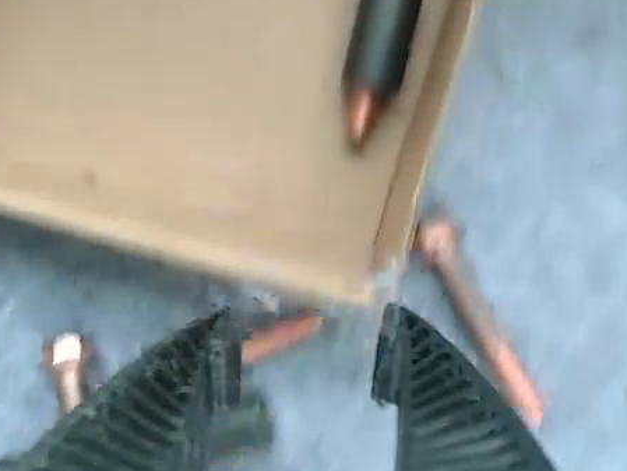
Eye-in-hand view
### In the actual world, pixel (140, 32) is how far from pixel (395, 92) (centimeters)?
Around 8.3 cm.

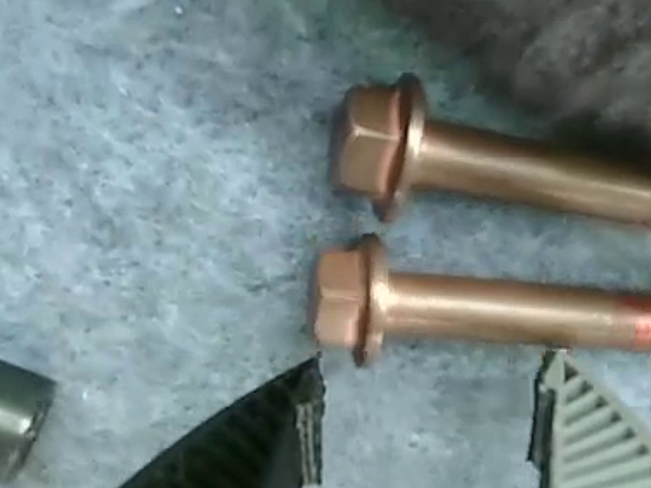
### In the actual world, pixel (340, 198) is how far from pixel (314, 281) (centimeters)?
Around 1.4 cm.

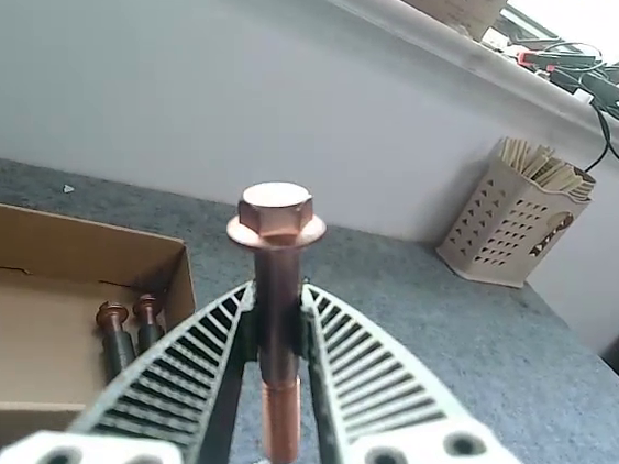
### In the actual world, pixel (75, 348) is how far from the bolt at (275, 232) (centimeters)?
Around 25.8 cm.

